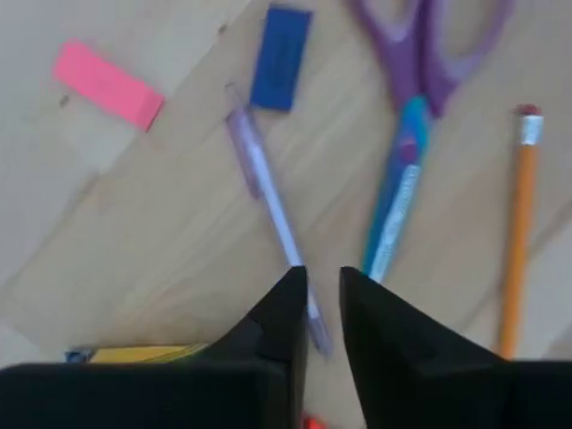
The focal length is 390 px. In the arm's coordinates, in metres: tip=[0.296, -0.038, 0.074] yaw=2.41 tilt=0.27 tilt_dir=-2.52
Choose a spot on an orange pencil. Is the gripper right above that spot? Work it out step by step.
Orange pencil: at (529, 111)
Spot straight below the gripper: (300, 240)
Gap right in the picture ≈ 0.115 m
Gap up in the picture ≈ 0.065 m
Picture right, in the arm's axes = (cos(yaw), sin(yaw)) = (cos(2.41), sin(2.41)) = (-0.744, 0.668)
Picture up, in the arm's axes = (-sin(yaw), cos(yaw)) = (-0.668, -0.744)
Move = gap right · picture right + gap up · picture up = 0.115 · (-0.744, 0.668) + 0.065 · (-0.668, -0.744) = (-0.129, 0.028) m
Goal = tip + move = (0.296, -0.038) + (-0.129, 0.028) = (0.167, -0.010) m
Length of the move = √((-0.129)² + 0.028²) = 0.132 m
Lined up (within 0.02 m)? 0.132 ≥ 0.02, so no
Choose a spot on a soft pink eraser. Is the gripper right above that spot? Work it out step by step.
Soft pink eraser: at (118, 93)
Spot straight below the gripper: (300, 240)
Gap right in the picture ≈ -0.086 m
Gap up in the picture ≈ 0.072 m
Picture right, in the arm's axes = (cos(yaw), sin(yaw)) = (cos(2.41), sin(2.41)) = (-0.744, 0.668)
Picture up, in the arm's axes = (-sin(yaw), cos(yaw)) = (-0.668, -0.744)
Move = gap right · picture right + gap up · picture up = -0.086 · (-0.744, 0.668) + 0.072 · (-0.668, -0.744) = (0.016, -0.111) m
Goal = tip + move = (0.296, -0.038) + (0.016, -0.111) = (0.312, -0.149) m
Length of the move = √(0.016² + (-0.111)²) = 0.112 m
Lined up (within 0.02 m)? 0.112 ≥ 0.02, so no
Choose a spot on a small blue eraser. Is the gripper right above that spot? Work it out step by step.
Small blue eraser: at (288, 22)
Spot straight below the gripper: (300, 240)
Gap right in the picture ≈ -0.006 m
Gap up in the picture ≈ 0.105 m
Picture right, in the arm's axes = (cos(yaw), sin(yaw)) = (cos(2.41), sin(2.41)) = (-0.744, 0.668)
Picture up, in the arm's axes = (-sin(yaw), cos(yaw)) = (-0.668, -0.744)
Move = gap right · picture right + gap up · picture up = -0.006 · (-0.744, 0.668) + 0.105 · (-0.668, -0.744) = (-0.066, -0.082) m
Goal = tip + move = (0.296, -0.038) + (-0.066, -0.082) = (0.230, -0.120) m
Length of the move = √((-0.066)² + (-0.082)²) = 0.105 m
Lined up (within 0.02 m)? 0.105 ≥ 0.02, so no
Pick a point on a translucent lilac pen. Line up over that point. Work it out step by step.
Translucent lilac pen: at (241, 120)
Spot straight below the gripper: (300, 240)
Gap right in the picture ≈ -0.029 m
Gap up in the picture ≈ 0.060 m
Picture right, in the arm's axes = (cos(yaw), sin(yaw)) = (cos(2.41), sin(2.41)) = (-0.744, 0.668)
Picture up, in the arm's axes = (-sin(yaw), cos(yaw)) = (-0.668, -0.744)
Move = gap right · picture right + gap up · picture up = -0.029 · (-0.744, 0.668) + 0.060 · (-0.668, -0.744) = (-0.019, -0.064) m
Goal = tip + move = (0.296, -0.038) + (-0.019, -0.064) = (0.277, -0.102) m
Length of the move = √((-0.019)² + (-0.064)²) = 0.067 m
Lined up already (within 0.02 m)? 0.067 ≥ 0.02, so no
